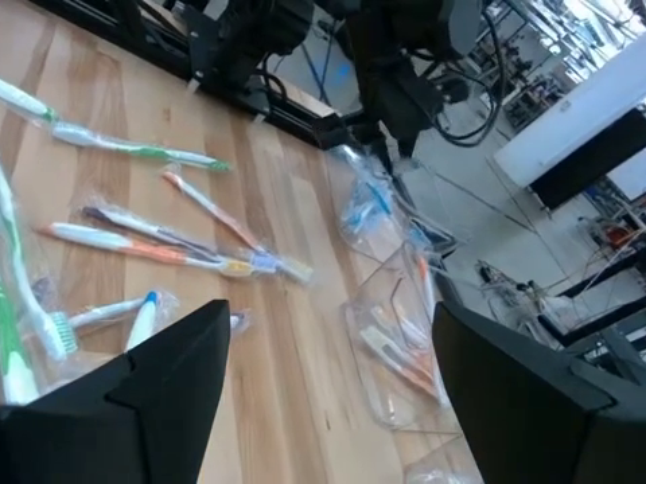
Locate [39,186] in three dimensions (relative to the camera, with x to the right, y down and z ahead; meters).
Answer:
(-0.221, -0.044, 0.323)

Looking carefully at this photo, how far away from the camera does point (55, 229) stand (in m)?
0.31

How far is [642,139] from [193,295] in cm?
611.2

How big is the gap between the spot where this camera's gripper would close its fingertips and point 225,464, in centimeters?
23.7

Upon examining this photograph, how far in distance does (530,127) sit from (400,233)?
5.55 metres

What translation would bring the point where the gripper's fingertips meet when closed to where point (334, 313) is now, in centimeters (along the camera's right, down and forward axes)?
(0.9, 5.9, 36.9)

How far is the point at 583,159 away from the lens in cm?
547.3

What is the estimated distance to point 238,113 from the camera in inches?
24.15

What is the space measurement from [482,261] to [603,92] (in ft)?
9.28

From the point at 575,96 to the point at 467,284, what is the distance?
10.689 ft

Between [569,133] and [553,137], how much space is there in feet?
0.54

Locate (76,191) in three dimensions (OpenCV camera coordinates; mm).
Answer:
(-203, -41, 344)

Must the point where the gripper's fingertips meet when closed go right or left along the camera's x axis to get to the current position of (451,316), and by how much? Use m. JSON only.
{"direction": "right", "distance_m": 0.026}

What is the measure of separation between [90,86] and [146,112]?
2.35 inches

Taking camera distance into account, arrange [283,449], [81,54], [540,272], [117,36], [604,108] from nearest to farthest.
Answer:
[283,449]
[81,54]
[117,36]
[540,272]
[604,108]

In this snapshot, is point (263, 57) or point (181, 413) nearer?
point (181, 413)

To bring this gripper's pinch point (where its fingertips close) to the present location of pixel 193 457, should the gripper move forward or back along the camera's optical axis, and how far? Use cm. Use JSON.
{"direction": "back", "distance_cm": 3.0}

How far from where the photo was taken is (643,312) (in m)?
2.99

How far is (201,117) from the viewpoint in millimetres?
542

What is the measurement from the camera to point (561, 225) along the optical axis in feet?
18.28

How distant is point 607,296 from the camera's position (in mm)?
3513

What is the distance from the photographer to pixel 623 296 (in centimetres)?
342.6

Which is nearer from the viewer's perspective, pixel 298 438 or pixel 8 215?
pixel 8 215

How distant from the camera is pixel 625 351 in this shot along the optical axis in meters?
2.79

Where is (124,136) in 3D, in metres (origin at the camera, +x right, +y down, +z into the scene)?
(-0.200, -0.106, 0.425)

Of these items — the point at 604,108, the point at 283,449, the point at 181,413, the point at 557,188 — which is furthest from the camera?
the point at 557,188

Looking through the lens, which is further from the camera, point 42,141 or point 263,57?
point 263,57
